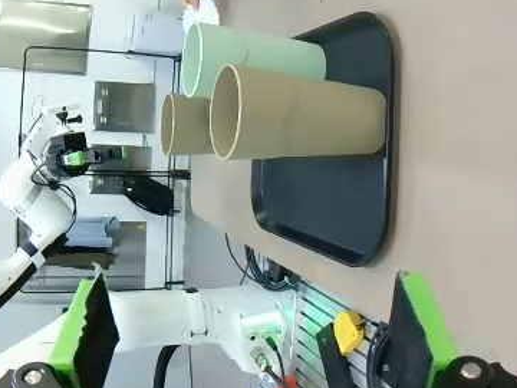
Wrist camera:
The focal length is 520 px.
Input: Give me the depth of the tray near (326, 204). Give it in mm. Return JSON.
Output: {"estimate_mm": 599}
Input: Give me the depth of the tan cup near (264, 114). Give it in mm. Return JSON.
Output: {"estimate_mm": 430}
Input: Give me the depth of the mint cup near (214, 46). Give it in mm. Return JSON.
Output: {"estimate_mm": 546}
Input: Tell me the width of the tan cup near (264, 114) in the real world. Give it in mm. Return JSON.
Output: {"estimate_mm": 69}
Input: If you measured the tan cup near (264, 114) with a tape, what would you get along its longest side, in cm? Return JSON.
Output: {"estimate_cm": 16.8}
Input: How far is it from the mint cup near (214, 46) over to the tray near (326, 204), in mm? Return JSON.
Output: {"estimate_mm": 221}
